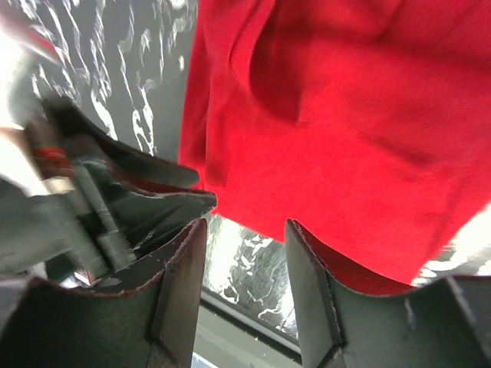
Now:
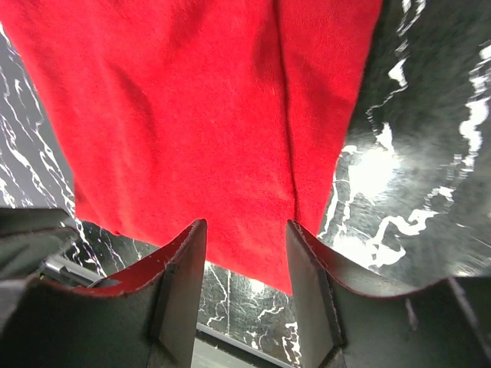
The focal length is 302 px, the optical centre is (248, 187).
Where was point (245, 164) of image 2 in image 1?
[408, 171]
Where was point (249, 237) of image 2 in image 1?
[376, 239]
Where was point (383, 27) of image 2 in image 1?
out of view
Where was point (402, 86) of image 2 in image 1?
out of view
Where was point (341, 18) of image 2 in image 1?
out of view
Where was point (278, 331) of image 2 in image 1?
hidden
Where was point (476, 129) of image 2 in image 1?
out of view
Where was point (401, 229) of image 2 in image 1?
out of view
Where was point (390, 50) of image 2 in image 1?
out of view
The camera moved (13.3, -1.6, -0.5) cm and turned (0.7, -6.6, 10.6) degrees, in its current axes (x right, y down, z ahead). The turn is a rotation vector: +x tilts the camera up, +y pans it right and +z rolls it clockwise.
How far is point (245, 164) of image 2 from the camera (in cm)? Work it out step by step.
Match in image 1: (408, 171)
Lens distortion: small
Without the rotation = (408, 171) rotated by (-0.7, 6.6, -10.6) degrees = (449, 139)
Disparity in x = 449 − 245 = 204 px
Pixels from centre = 449 − 248 = 201 px
Depth = (focal length × move right − pixels from centre × move ahead) ÷ disparity = (302 × 13.3 − 201 × (-0.5)) ÷ 204 = (4016.6 − (-100.5)) ÷ 204 = 4117.1 ÷ 204 = 20.2 cm
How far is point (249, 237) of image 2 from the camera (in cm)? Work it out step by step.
Match in image 1: (376, 239)
Lens distortion: small
Without the rotation = (376, 239) rotated by (-0.7, 6.6, -10.6) degrees = (428, 217)
Disparity in x = 428 − 249 = 179 px
Pixels from centre = 428 − 248 = 180 px
Depth = (focal length × move right − pixels from centre × move ahead) ÷ disparity = (302 × 13.3 − 180 × (-0.5)) ÷ 179 = (4016.6 − (-90)) ÷ 179 = 4106.6 ÷ 179 = 22.9 cm
